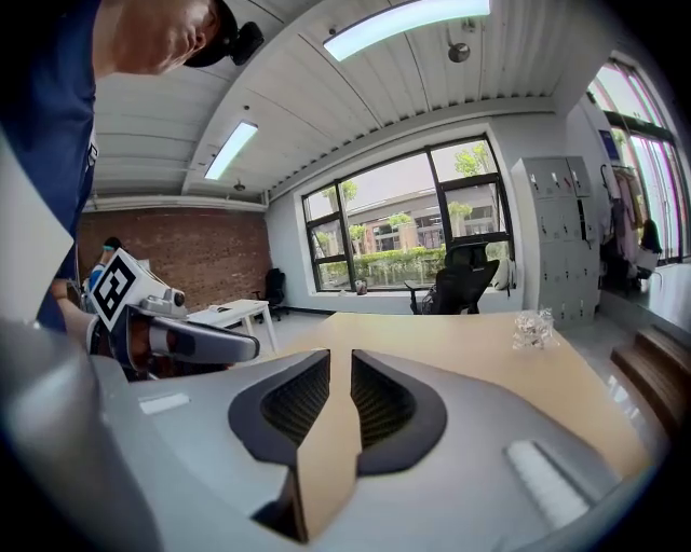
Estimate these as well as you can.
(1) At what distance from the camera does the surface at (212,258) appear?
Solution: 256.6 centimeters.
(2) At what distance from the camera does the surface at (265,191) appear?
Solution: 317.0 centimeters.
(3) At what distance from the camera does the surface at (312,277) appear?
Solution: 336.7 centimeters.
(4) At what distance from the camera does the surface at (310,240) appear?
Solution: 331.6 centimeters.
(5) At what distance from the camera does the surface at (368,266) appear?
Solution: 287.6 centimeters.
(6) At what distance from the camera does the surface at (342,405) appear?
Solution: 29.6 centimeters.
